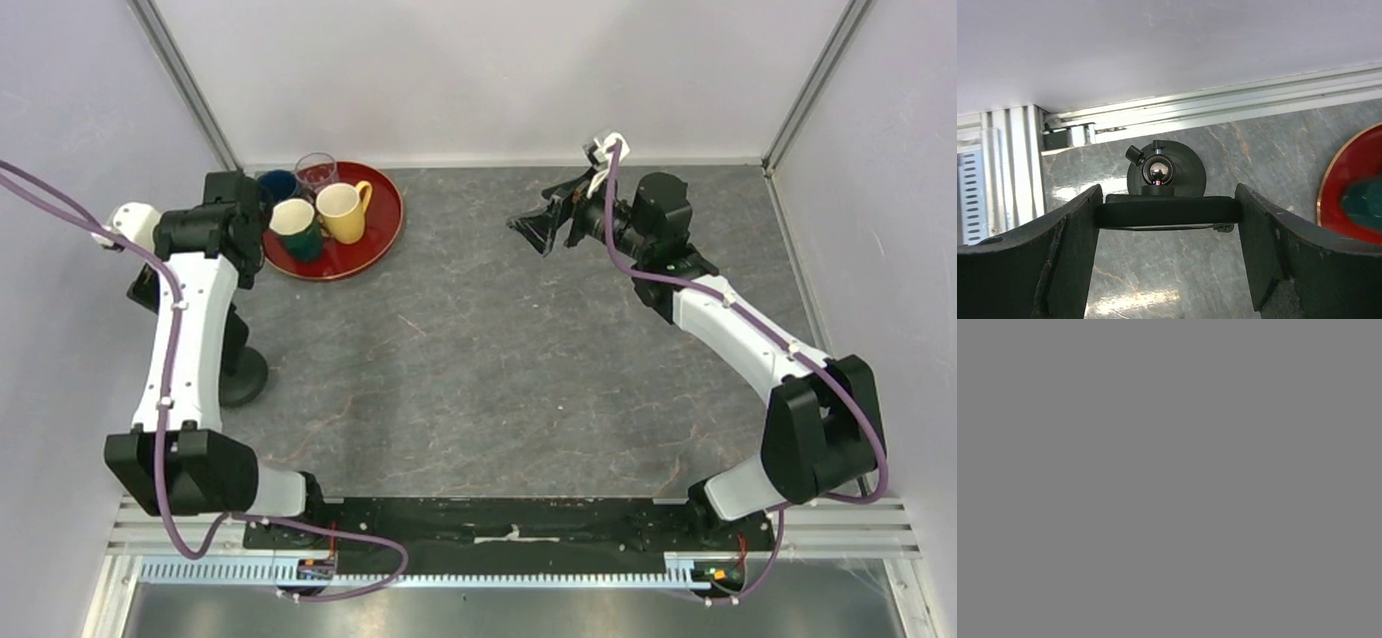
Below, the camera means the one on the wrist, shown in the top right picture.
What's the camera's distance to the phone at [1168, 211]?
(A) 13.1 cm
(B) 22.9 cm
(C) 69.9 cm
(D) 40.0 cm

(A)

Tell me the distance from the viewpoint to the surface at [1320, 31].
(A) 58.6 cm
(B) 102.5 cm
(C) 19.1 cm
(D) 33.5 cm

(D)

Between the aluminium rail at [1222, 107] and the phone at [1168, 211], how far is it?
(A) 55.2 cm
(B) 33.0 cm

(B)

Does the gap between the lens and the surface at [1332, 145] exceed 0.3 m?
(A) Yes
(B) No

(A)

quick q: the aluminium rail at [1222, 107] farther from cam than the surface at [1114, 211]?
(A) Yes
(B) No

(A)

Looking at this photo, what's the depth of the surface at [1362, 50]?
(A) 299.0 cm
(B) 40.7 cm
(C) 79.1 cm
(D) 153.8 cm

(B)

